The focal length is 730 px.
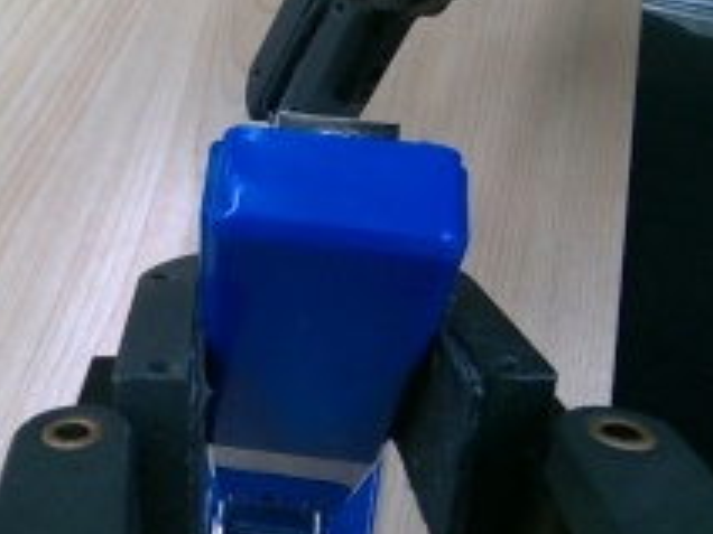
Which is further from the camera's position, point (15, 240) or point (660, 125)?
point (660, 125)

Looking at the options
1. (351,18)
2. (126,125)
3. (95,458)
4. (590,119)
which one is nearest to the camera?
(95,458)

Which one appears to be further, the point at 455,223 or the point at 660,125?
the point at 660,125

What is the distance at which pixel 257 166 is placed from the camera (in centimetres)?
7.2

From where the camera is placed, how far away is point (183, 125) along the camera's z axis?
0.236m

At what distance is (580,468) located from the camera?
6.6cm

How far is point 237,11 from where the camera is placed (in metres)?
0.263

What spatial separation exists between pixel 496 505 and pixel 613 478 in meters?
0.014

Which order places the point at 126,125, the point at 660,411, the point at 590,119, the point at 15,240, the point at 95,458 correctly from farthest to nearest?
1. the point at 660,411
2. the point at 590,119
3. the point at 126,125
4. the point at 15,240
5. the point at 95,458

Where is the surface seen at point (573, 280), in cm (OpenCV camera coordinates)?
(6.1, 0.4, 22.4)

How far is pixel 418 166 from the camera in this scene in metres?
0.075

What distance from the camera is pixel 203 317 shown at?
78mm

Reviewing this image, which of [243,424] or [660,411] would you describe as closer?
[243,424]

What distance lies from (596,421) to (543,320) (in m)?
0.146

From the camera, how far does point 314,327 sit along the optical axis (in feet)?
0.255

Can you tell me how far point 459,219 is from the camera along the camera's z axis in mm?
73

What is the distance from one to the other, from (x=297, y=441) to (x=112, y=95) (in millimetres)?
183

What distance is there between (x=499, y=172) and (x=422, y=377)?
16.6 centimetres

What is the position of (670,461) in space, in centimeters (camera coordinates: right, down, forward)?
(2.7, 1.7, 6.8)

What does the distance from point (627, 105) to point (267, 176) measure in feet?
0.711

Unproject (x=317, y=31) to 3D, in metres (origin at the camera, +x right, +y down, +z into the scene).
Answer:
(-0.010, -0.057, 0.182)

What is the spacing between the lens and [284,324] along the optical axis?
77 millimetres
